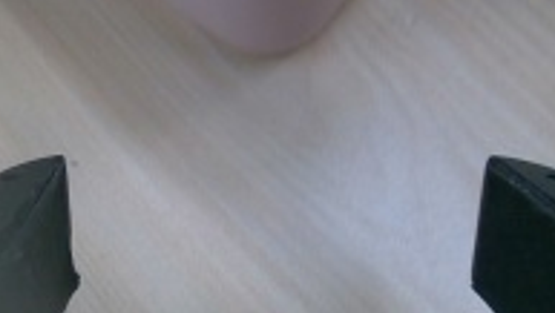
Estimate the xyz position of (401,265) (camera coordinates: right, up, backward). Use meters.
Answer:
(0.033, -0.030, -0.175)

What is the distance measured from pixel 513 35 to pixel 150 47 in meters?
0.108

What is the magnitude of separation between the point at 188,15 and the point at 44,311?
127 millimetres

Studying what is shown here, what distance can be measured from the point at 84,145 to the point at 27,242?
0.115 m

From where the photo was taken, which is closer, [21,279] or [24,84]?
[21,279]

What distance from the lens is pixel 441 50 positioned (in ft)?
0.619

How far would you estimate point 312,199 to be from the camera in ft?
0.590

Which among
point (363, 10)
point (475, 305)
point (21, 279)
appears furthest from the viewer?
point (363, 10)

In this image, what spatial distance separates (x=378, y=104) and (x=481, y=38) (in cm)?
3.6

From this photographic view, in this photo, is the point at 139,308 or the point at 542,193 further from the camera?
the point at 139,308

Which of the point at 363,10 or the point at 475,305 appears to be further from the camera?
the point at 363,10

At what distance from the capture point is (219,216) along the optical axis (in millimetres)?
179

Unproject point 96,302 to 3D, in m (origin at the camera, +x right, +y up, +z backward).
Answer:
(-0.052, -0.042, -0.174)

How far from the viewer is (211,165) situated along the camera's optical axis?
0.183 m

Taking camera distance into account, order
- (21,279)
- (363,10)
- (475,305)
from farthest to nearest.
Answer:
(363,10) → (475,305) → (21,279)

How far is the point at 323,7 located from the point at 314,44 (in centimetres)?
1.5

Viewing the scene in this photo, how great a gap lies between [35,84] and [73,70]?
13mm

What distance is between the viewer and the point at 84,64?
19.2 cm

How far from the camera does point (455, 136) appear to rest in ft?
0.599

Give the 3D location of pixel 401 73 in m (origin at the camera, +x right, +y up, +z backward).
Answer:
(0.036, 0.024, -0.188)

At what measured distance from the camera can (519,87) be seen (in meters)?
0.185

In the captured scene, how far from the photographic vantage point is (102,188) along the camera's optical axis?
0.182 meters

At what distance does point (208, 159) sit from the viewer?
184 mm
